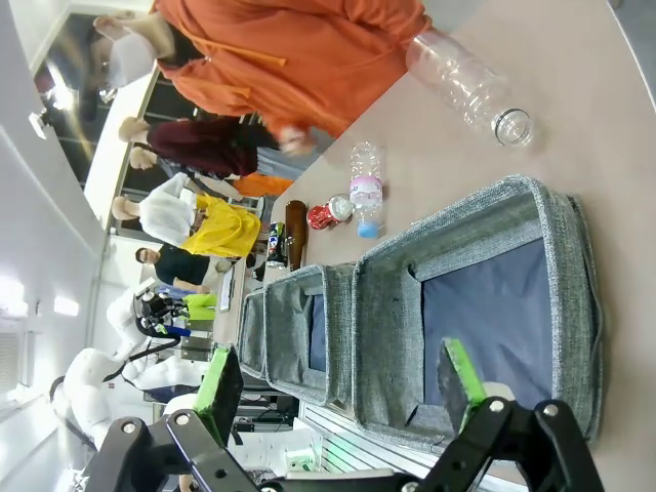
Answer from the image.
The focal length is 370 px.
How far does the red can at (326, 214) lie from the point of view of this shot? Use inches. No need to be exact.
around 29 in

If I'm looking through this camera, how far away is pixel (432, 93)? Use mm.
around 519 mm

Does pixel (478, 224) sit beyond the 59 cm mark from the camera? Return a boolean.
false

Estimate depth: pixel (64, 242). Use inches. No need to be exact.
around 133 in

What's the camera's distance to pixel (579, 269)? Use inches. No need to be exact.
around 9 in

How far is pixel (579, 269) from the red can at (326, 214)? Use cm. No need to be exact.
around 55 cm

